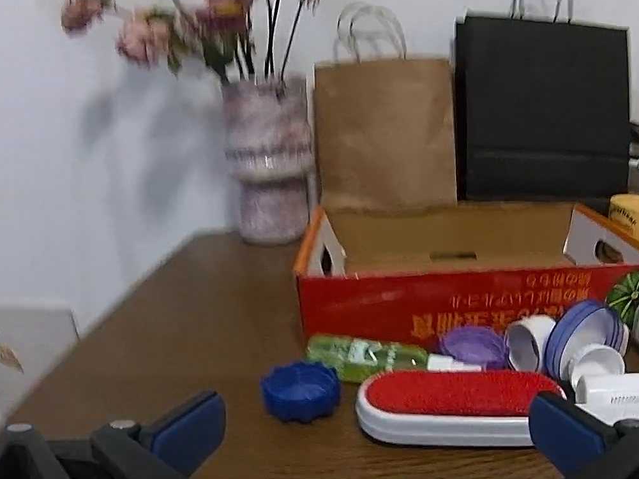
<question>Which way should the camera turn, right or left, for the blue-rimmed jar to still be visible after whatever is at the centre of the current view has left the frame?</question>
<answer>right</answer>
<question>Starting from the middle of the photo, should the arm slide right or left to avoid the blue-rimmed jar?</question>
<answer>left</answer>
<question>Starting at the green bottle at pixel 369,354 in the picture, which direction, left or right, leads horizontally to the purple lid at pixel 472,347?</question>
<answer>right</answer>
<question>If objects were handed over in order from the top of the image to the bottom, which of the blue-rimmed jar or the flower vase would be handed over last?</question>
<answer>the blue-rimmed jar</answer>
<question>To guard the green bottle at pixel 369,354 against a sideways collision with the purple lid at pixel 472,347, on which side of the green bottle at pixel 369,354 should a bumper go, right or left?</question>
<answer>right</answer>
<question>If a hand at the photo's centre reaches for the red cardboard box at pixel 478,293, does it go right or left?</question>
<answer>right</answer>
